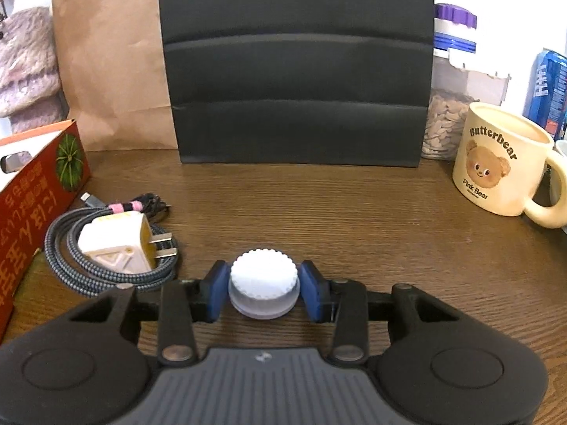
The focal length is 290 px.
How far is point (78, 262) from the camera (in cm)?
13.6
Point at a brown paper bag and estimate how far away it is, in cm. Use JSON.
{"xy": [107, 54], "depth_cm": 28.9}
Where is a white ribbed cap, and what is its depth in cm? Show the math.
Position in the image: (264, 278)
Endpoints: (259, 319), (269, 249)
Size in pixels = sqrt((269 - 259)^2 + (319 - 249)^2) = 71 px
Real size ≈ 3.5 cm
Depth = focal length * real size / size in pixels = 290 * 3.5 / 71 = 14.3 cm
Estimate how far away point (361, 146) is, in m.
0.272
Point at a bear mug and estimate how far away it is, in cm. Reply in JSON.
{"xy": [502, 163], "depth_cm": 18.2}
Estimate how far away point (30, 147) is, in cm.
26.4
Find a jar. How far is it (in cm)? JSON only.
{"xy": [451, 93], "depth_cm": 23.9}
